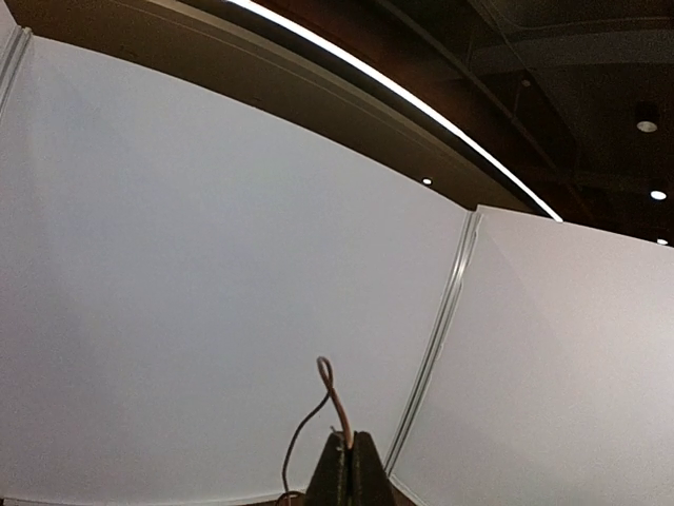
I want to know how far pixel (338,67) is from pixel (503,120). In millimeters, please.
roughly 1765 millimeters
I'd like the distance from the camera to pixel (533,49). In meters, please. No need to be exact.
roughly 2.04 meters
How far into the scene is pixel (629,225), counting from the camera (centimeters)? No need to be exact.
roughly 370 centimeters
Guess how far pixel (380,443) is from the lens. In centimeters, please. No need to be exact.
roughly 107 centimeters
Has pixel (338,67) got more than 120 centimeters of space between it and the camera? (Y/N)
Y
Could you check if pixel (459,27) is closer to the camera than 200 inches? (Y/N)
Y
